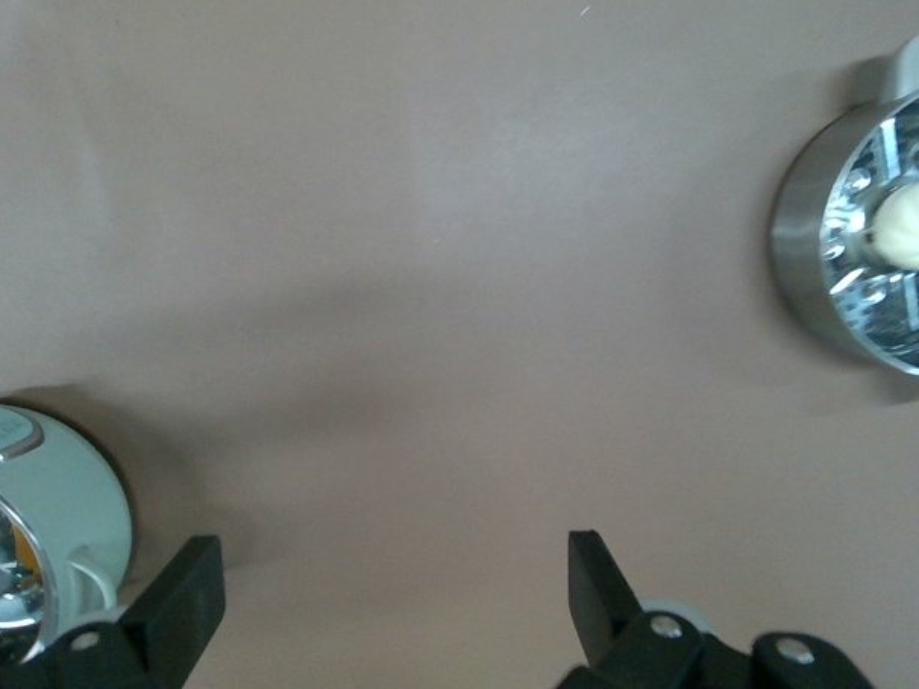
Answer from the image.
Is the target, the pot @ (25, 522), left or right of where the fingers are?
left
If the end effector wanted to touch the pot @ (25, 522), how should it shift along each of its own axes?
304 mm left, 123 mm down and 274 mm forward
